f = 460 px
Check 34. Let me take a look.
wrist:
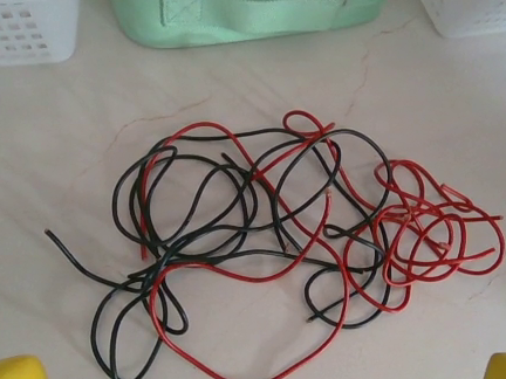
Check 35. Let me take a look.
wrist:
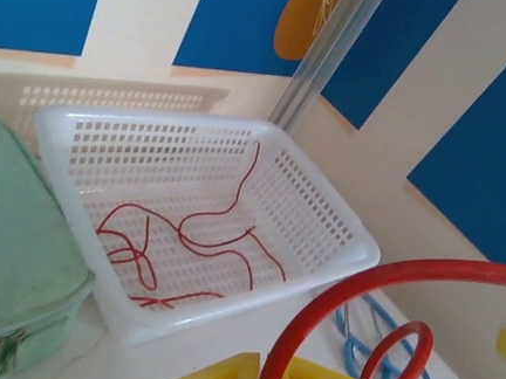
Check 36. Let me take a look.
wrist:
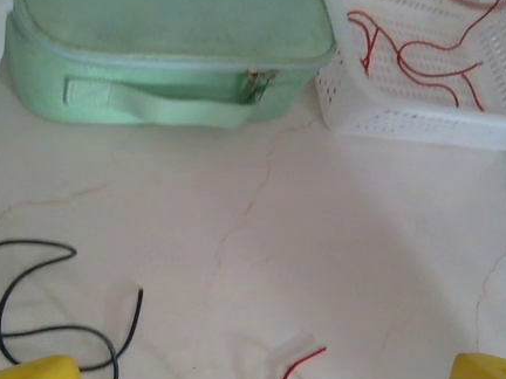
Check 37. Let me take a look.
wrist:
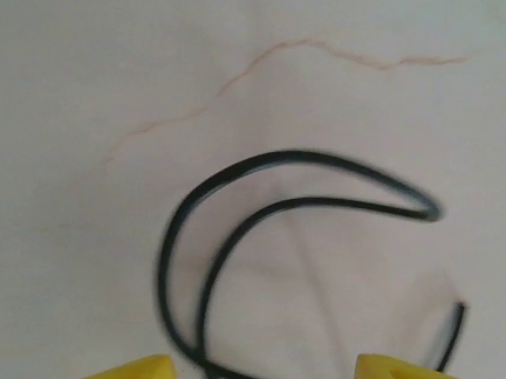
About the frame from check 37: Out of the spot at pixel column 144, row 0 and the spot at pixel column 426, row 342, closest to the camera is the spot at pixel column 144, row 0.
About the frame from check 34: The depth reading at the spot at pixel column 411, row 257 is 13in.
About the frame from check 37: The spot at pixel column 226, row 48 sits 5in from the camera.
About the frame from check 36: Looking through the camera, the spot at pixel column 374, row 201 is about 18in away.
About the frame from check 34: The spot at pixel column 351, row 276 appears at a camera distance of 13in.
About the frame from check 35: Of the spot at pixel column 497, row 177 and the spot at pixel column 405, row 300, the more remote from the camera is the spot at pixel column 405, row 300.
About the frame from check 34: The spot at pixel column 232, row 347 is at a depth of 12in.
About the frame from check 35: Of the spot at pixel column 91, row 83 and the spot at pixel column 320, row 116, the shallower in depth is the spot at pixel column 91, row 83.
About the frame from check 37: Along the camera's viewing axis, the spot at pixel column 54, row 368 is 5in out.
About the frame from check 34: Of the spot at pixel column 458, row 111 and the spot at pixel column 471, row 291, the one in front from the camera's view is the spot at pixel column 471, row 291.
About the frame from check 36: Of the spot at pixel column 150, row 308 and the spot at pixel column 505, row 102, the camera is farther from the spot at pixel column 505, row 102.
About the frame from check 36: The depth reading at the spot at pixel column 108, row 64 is 12in.
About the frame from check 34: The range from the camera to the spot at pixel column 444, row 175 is 15in.
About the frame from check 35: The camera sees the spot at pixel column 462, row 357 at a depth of 26in.
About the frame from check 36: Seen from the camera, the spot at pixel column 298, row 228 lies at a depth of 16in.
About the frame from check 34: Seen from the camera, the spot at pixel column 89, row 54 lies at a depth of 15in.
